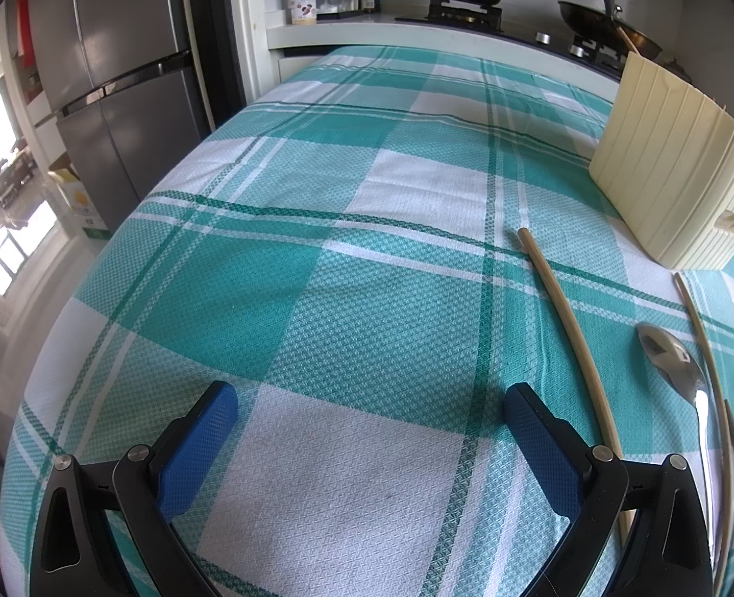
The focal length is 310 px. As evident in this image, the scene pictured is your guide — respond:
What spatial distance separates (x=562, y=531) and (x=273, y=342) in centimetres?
13.9

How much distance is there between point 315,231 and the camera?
0.161 metres

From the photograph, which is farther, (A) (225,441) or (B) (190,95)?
(B) (190,95)

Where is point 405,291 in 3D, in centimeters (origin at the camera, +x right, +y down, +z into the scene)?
(1.7, -0.3, 13.9)

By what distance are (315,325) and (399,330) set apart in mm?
35

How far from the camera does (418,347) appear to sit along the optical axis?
0.124 meters

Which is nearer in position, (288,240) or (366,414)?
(366,414)

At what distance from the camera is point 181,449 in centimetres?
6.9

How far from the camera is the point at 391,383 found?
11.4 centimetres

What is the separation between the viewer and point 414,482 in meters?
0.093

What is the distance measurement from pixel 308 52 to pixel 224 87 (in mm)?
195

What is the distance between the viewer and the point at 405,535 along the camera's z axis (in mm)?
82

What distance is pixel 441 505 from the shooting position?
0.287 feet

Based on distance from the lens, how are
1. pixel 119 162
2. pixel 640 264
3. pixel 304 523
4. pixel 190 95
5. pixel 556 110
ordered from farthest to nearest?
pixel 119 162 → pixel 190 95 → pixel 556 110 → pixel 640 264 → pixel 304 523

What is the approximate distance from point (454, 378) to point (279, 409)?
0.218 ft

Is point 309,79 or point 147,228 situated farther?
point 309,79

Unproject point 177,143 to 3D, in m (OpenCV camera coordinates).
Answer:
(-0.508, -0.414, 0.657)

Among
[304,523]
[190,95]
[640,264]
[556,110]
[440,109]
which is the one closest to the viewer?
[304,523]

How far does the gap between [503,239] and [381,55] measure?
18.19 inches

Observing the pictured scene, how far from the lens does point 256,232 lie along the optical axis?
0.530 ft

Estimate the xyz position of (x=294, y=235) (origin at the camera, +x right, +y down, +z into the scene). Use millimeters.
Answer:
(-38, -33, 159)

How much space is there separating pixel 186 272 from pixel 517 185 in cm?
21.3

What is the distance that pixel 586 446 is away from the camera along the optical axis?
0.064 metres
